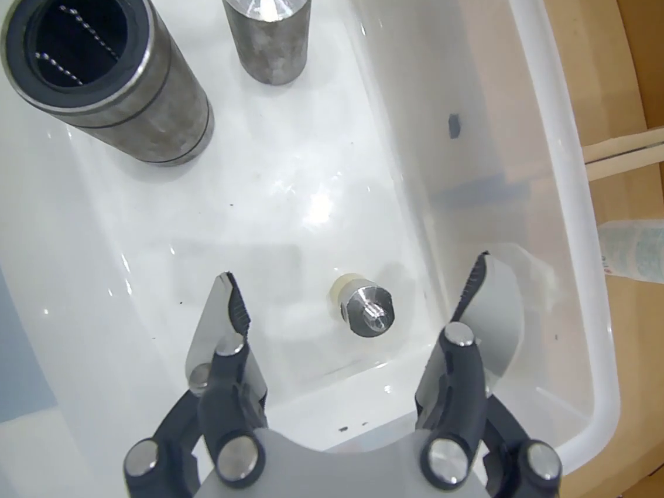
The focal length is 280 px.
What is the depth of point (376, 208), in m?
0.17
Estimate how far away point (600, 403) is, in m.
0.10
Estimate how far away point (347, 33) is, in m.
0.16
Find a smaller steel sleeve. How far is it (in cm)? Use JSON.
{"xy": [270, 22], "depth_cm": 10.7}
